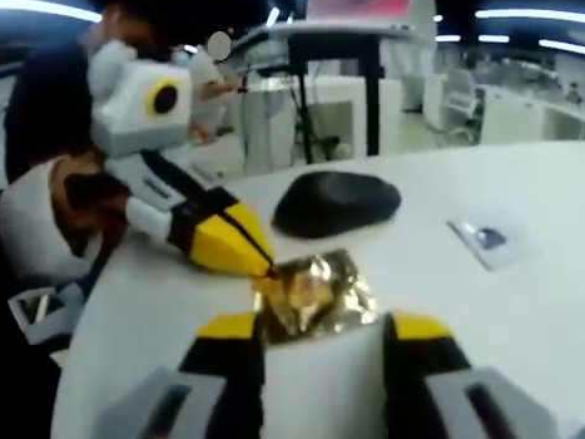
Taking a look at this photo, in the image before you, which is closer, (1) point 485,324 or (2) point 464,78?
(1) point 485,324

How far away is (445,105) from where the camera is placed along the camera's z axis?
2.777m

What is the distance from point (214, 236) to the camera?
0.173 meters

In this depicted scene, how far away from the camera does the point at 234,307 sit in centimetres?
16.0

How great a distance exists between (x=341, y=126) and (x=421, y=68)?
2.797m

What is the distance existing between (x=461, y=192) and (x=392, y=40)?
317 millimetres

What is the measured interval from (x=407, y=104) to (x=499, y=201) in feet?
14.190

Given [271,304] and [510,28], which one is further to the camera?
[510,28]

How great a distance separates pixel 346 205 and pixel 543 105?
257.1 cm

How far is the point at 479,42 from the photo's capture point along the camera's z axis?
289.4 centimetres

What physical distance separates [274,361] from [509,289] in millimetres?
157

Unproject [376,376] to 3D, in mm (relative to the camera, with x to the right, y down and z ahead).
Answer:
(38, 79, 108)

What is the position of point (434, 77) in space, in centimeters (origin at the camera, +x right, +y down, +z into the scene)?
(184.3, -189.2, 274.1)

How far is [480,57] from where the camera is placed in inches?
118.12

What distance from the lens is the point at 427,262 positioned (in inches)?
6.67

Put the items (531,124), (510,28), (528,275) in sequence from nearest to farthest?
1. (528,275)
2. (531,124)
3. (510,28)

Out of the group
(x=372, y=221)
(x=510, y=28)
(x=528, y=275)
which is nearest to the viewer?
(x=528, y=275)

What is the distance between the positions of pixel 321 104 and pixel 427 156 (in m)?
1.587

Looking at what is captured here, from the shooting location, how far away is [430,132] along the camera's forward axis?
2.964m

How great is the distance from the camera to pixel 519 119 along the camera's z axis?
1.626 m

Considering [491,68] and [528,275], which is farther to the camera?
[491,68]

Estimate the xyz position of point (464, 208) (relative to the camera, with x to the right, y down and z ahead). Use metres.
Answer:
(0.167, -0.008, 0.217)

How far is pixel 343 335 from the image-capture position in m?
0.133
